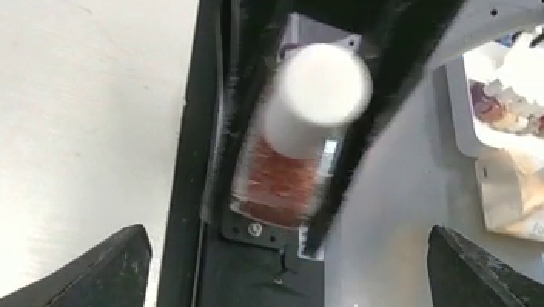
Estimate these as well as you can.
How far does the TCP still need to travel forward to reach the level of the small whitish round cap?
0.007 metres
